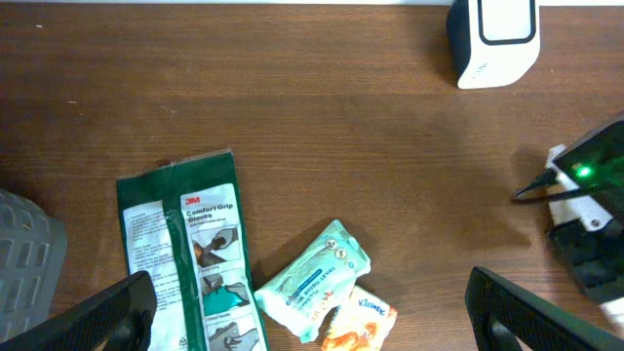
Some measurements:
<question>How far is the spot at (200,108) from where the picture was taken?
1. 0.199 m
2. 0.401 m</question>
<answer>2</answer>
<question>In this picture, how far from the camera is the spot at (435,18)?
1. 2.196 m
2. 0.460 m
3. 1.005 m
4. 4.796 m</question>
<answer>2</answer>
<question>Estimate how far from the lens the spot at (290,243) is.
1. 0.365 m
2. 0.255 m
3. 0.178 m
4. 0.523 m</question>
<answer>1</answer>
